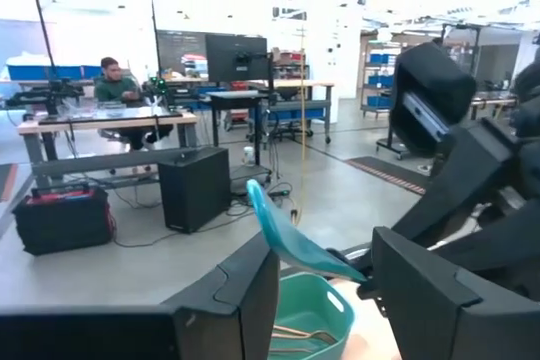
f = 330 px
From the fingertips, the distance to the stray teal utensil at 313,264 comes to 0.6 in.
